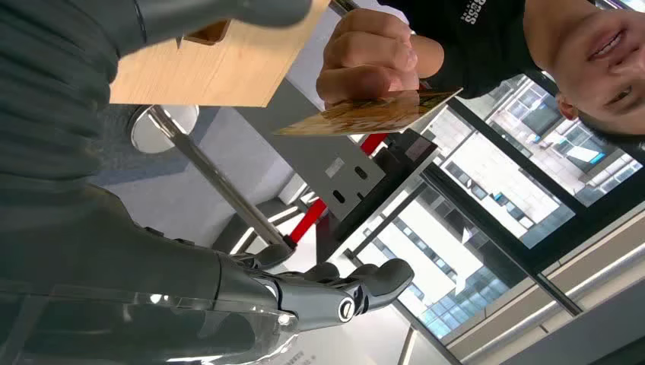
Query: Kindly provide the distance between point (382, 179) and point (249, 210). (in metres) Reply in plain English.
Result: That's roughly 0.7 metres.
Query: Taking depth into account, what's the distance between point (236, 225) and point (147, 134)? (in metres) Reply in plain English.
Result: That's roughly 1.7 metres.
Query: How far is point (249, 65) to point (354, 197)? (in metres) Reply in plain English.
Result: About 0.6 metres, straight-line.
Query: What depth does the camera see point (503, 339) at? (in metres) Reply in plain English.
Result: About 3.8 metres from the camera.
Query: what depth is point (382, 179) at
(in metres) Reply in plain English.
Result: Looks like 1.0 metres.
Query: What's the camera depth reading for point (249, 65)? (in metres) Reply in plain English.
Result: 0.5 metres.
